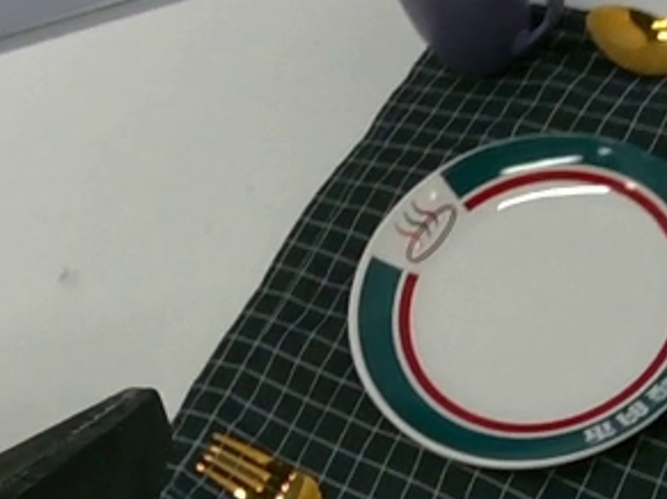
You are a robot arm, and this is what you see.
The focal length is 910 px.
(1) Find the distance between the ceramic plate near (542, 298) and point (99, 440).
Solution: 374 mm
(2) Where along the depth axis is point (255, 127), counting from the camera?
Solution: 642 mm
(3) Which one is deeper in the image, point (285, 449) or point (99, 440)?
Solution: Point (285, 449)
